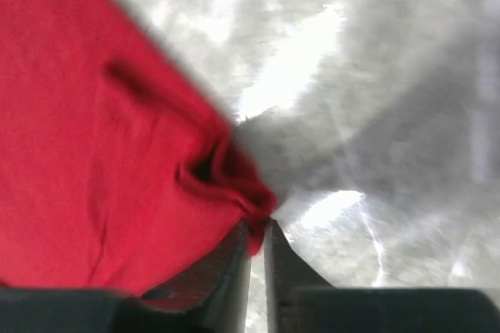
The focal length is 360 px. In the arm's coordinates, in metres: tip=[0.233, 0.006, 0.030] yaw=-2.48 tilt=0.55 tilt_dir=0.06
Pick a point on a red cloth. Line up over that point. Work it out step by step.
Red cloth: pixel (108, 174)
Spot straight below the gripper: (278, 201)
Gap right in the image ≈ -0.094 m
Gap up in the image ≈ -0.004 m
Image right, in the arm's axes = (cos(yaw), sin(yaw)) = (cos(-2.48), sin(-2.48)) = (-0.789, -0.614)
Image up, in the arm's axes = (-sin(yaw), cos(yaw)) = (0.614, -0.789)
Move = gap right × image right + gap up × image up = -0.094 × (-0.789, -0.614) + (-0.004) × (0.614, -0.789) = (0.072, 0.061) m
New position = tip + move = (0.233, 0.006) + (0.072, 0.061) = (0.305, 0.067) m
Distance to move = √(0.072² + 0.061²) = 0.094 m
Lined up already (within 0.02 m)? 0.094 ≥ 0.02, so no
